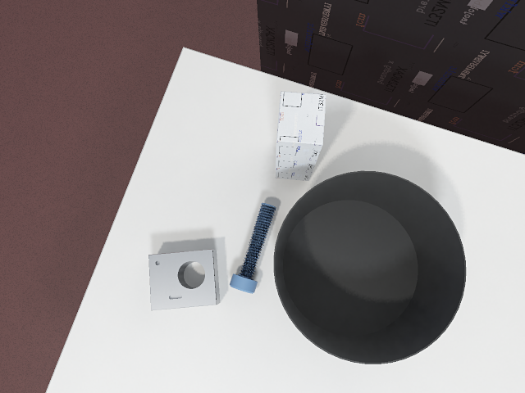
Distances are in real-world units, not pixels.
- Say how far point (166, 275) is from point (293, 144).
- 220 millimeters
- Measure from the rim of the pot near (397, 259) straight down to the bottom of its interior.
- 111 millimeters
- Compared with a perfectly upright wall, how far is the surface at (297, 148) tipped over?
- 0°
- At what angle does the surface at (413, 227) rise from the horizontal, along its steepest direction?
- 82°
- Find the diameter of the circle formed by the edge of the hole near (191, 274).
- 31 millimeters
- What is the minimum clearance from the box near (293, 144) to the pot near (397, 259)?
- 23 millimeters
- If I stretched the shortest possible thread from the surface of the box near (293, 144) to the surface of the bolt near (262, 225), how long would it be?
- 37 millimeters
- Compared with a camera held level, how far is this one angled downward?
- 80°
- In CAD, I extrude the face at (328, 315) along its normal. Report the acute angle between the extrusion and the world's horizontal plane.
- 90°
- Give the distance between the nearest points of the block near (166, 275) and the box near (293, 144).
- 115 millimeters
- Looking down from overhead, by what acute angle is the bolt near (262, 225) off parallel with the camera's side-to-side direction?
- 72°
